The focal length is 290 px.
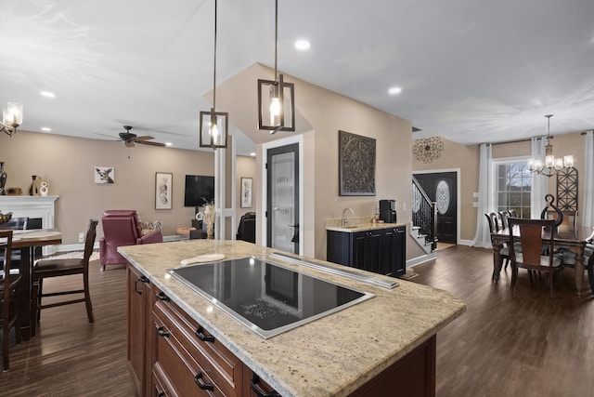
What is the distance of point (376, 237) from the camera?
408cm

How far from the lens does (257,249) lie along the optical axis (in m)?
2.21

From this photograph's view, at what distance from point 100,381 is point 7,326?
891mm

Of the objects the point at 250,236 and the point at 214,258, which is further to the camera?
the point at 250,236

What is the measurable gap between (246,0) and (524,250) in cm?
441

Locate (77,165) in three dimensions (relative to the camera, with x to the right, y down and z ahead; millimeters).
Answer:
(-5099, -776, 6727)

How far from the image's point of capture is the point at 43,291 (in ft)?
13.0

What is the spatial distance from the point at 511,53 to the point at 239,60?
2.81 metres

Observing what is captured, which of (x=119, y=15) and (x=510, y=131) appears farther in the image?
(x=510, y=131)

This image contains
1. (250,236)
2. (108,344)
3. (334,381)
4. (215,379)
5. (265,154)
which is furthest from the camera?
(250,236)

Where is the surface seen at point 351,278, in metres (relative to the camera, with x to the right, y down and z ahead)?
(0.27, 0.40, 1.46)

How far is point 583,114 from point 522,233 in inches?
116

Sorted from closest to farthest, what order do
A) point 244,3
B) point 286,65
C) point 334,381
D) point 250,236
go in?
point 334,381, point 244,3, point 286,65, point 250,236

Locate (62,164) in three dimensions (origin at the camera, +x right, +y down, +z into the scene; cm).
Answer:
(-530, -78, 655)

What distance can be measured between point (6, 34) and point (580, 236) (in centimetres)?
677

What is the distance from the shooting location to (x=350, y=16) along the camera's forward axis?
232 cm

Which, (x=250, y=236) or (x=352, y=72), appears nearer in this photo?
(x=352, y=72)

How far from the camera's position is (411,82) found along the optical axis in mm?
3658

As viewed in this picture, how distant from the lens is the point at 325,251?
3.95 m

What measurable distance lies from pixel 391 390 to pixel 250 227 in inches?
194

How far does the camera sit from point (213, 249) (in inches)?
86.3

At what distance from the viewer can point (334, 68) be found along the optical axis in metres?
3.26

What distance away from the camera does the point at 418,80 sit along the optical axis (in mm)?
3600
